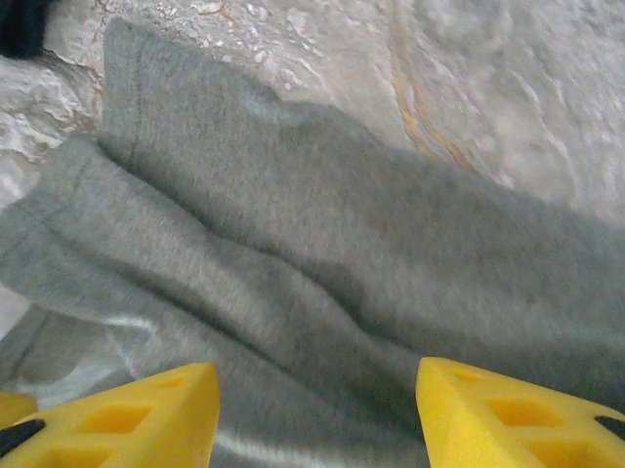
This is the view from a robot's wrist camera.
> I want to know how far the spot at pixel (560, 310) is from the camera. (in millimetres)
About 129 mm from the camera.
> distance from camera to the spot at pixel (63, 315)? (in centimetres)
It's about 18.0 cm away.
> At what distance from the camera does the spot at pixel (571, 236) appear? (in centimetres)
It's roughly 13.0 cm from the lens.
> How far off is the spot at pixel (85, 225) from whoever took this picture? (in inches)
7.1 in, roughly.
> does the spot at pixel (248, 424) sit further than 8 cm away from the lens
Yes.
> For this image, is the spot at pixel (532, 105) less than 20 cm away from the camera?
Yes.
